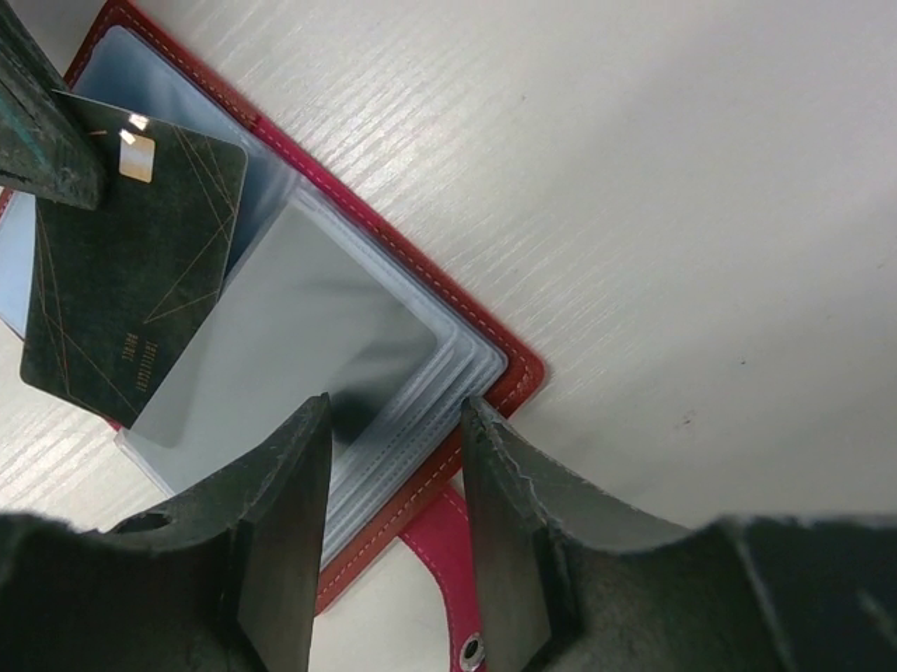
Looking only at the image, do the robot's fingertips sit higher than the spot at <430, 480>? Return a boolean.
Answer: true
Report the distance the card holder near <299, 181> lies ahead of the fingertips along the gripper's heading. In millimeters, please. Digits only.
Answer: 48
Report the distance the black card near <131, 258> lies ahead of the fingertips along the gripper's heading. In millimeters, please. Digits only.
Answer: 36
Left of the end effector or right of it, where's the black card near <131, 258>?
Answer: left
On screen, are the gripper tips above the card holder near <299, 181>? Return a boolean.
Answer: false
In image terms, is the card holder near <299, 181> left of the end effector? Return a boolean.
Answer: true
